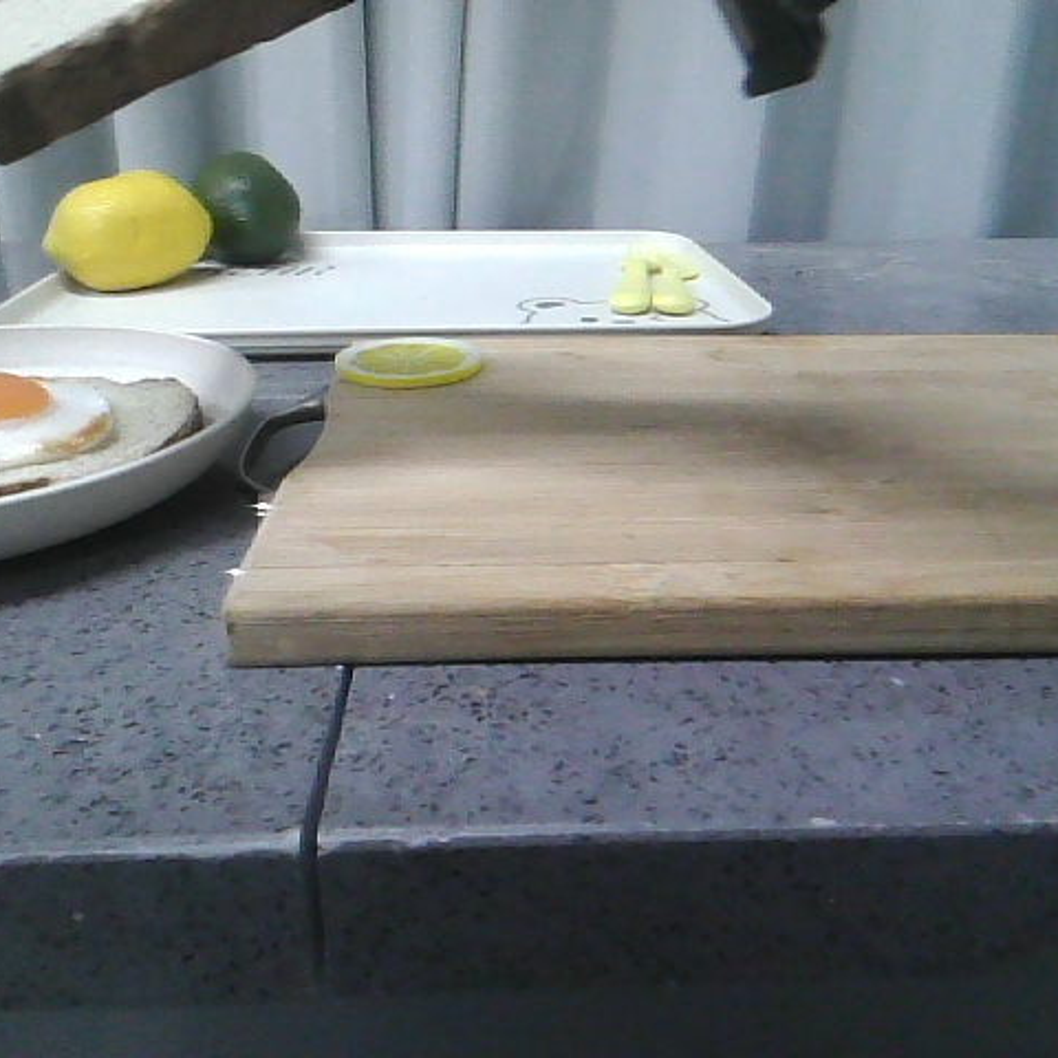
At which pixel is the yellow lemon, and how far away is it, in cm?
(124, 232), 58.6 cm
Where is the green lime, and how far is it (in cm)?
(254, 203), 65.0 cm
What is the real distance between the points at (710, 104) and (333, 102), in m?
0.27
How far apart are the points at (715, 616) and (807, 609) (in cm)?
2.2
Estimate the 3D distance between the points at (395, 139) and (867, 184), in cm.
36.8
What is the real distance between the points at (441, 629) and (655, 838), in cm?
7.5
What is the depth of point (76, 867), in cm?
20.2
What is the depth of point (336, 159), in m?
0.76
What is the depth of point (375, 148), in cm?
77.8
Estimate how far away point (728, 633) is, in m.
0.26
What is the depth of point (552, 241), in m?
0.73
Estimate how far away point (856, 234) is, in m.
0.87
